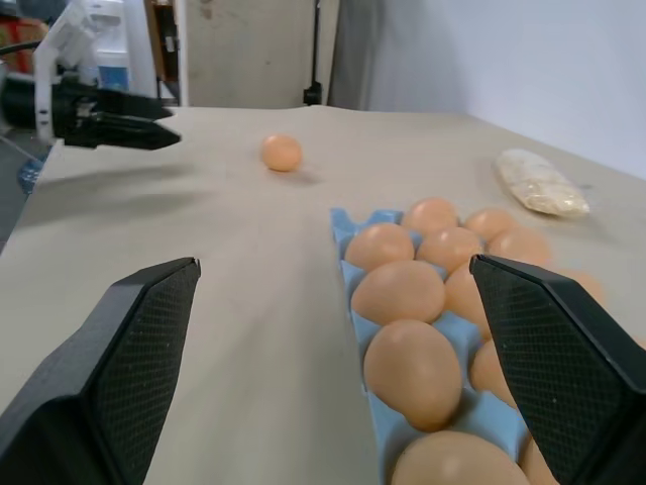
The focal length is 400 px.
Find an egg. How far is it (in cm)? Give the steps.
Pixel: (411, 366)
Endpoints: (375, 337), (457, 404)
Size in the image = sqrt((457 - 375)^2 + (404 - 337)^2) = 106 px
Physical size ≈ 4.3 cm
Depth = focal length * physical size / size in the image = 400 * 4.3 / 106 = 16.2 cm
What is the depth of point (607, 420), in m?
0.059
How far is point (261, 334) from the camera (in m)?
0.226
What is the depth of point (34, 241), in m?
0.288
